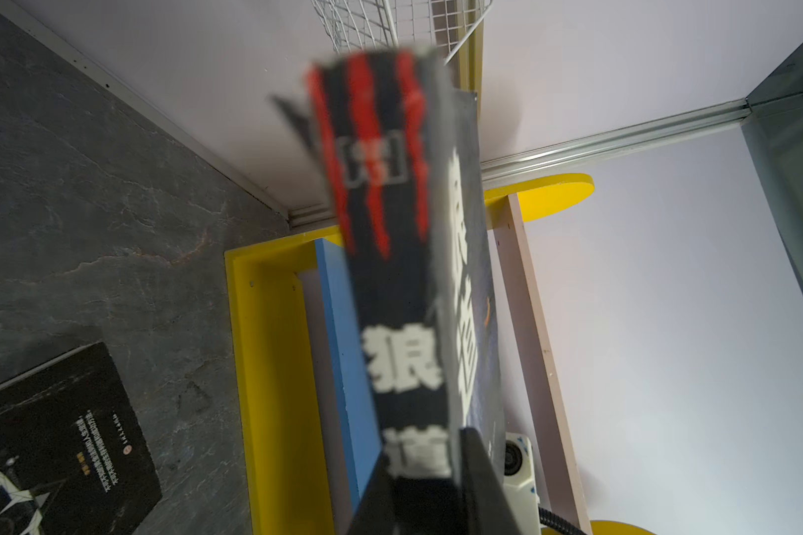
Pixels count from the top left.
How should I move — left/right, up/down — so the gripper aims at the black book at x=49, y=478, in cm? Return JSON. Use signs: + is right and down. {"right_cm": -25.2, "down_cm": 13.7}
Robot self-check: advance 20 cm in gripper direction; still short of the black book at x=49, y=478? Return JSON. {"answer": false}
